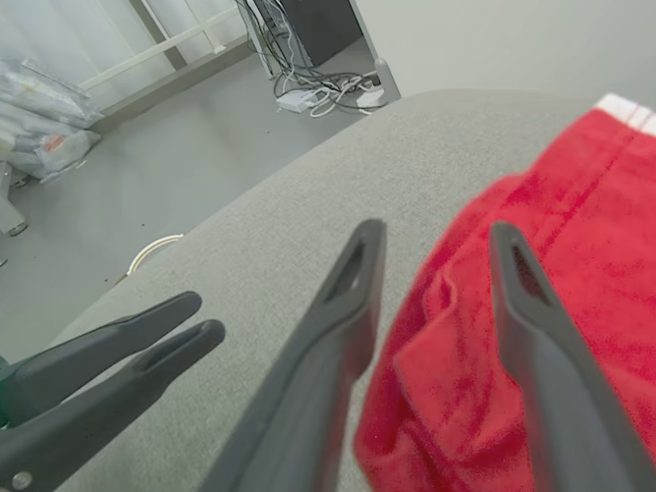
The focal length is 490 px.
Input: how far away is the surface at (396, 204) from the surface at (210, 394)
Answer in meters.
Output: 0.166 meters.
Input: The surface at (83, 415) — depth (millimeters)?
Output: 180 millimeters.
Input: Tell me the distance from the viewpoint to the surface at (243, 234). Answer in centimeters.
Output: 41.7 centimeters.
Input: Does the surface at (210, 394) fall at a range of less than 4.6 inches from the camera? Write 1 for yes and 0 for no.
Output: 0
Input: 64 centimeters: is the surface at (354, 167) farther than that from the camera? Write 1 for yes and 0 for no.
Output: 0
